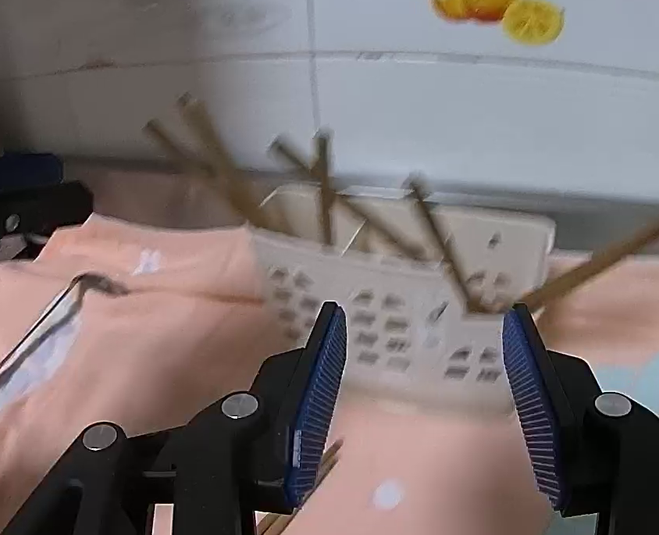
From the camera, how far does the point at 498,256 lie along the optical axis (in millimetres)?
311

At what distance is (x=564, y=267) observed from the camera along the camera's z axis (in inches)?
14.36

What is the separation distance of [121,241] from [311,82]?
1.002 ft

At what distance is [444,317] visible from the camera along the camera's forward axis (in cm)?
28.2

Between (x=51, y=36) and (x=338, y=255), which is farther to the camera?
(x=51, y=36)

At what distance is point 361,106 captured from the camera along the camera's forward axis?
1.252ft

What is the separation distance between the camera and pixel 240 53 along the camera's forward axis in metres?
0.389

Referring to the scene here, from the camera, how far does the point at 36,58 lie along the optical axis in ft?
1.567

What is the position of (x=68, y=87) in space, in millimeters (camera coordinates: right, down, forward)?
(-321, -194, 484)

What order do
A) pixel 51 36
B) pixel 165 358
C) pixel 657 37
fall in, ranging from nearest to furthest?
pixel 657 37 → pixel 165 358 → pixel 51 36

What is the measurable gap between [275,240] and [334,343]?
7.90 inches

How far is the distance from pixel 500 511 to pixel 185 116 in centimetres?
43.5

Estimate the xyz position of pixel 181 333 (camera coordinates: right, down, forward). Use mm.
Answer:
(-140, 65, 438)

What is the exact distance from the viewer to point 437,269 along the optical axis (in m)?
0.263

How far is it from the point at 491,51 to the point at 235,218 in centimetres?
27.9

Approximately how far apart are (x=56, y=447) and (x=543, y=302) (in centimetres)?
38.9

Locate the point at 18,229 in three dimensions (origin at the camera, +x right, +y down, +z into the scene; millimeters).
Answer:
(-122, -9, 159)

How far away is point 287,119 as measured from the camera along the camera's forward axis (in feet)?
1.355

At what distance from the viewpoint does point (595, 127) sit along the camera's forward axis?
12.69 inches

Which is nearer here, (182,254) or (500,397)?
(500,397)

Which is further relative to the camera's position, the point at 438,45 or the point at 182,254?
the point at 182,254

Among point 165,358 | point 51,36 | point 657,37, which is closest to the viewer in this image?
point 657,37
